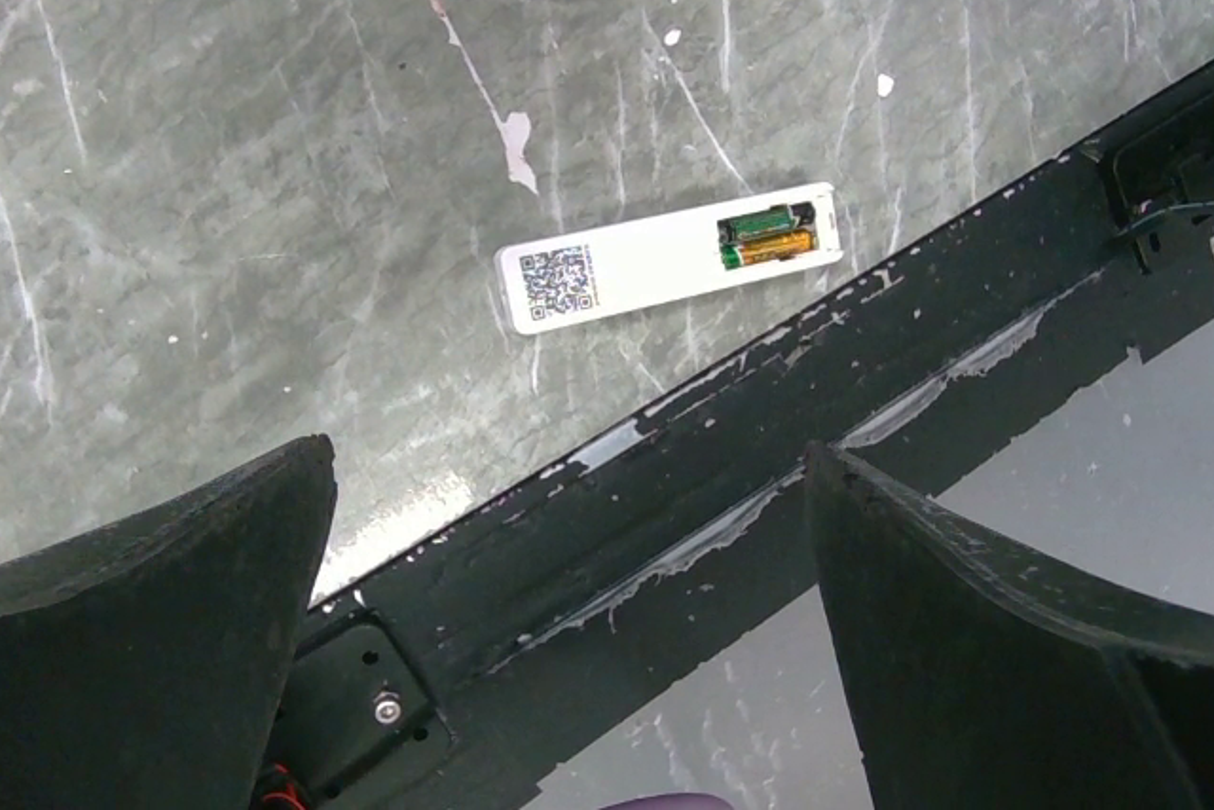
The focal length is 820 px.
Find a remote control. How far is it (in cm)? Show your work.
Position in the image: (630, 270)
Edges: (661, 214), (679, 298)
Size in pixels = √((679 - 661)² + (298 - 214)²) = 86 px
True size ≈ 3.5 cm
Depth = focal length · true size / size in pixels = 820 · 3.5 / 86 = 33.4 cm
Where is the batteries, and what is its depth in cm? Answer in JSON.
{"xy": [772, 243], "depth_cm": 34.9}
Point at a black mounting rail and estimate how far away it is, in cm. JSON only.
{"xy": [974, 374], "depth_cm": 40.2}
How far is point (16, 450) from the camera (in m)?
0.292
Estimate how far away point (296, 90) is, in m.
0.308
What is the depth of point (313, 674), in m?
0.323
